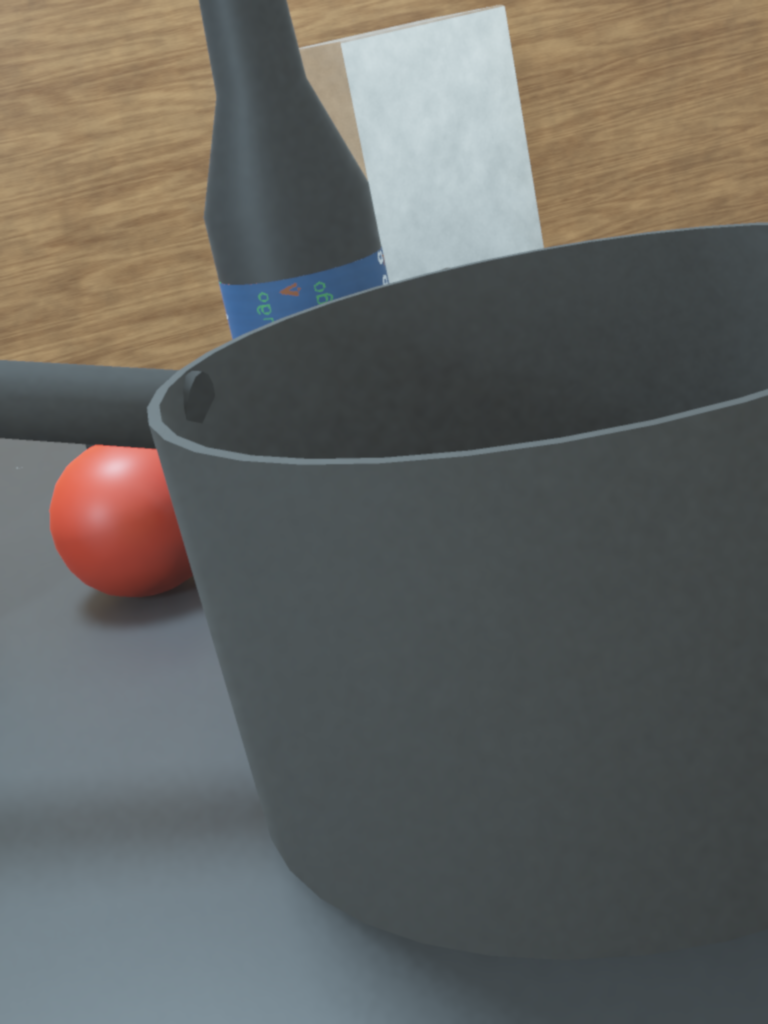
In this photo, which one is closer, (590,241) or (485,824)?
(485,824)

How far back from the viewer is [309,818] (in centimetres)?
32.9

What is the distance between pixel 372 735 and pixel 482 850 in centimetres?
3.3

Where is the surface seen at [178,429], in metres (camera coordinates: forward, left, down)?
(0.366, 0.053, -0.021)

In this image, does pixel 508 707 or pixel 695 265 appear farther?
pixel 695 265

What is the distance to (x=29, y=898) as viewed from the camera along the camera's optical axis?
1.205ft

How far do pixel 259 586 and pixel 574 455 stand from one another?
0.080 metres

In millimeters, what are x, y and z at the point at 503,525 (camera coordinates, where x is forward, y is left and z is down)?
(266, -22, 3)

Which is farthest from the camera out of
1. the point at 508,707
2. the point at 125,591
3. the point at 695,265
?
the point at 125,591

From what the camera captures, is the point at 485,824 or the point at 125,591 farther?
the point at 125,591

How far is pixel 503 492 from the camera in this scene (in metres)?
0.263

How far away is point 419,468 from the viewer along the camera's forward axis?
26.6 cm

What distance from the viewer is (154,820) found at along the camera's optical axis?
0.392 m

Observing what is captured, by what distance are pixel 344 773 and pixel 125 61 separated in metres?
2.679

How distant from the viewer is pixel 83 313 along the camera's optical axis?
9.432 ft

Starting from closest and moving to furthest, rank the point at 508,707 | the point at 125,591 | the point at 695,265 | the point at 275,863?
the point at 508,707 → the point at 275,863 → the point at 695,265 → the point at 125,591

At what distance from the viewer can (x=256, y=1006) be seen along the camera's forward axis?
0.308 metres

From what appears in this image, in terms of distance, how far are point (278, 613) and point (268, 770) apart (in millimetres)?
56

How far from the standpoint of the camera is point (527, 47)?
3.002 m

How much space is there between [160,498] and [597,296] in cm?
18.1

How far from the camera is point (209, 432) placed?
1.274 ft

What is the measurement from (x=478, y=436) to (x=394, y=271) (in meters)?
2.214

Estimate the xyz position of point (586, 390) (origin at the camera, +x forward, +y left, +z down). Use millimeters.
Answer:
(454, -64, -39)
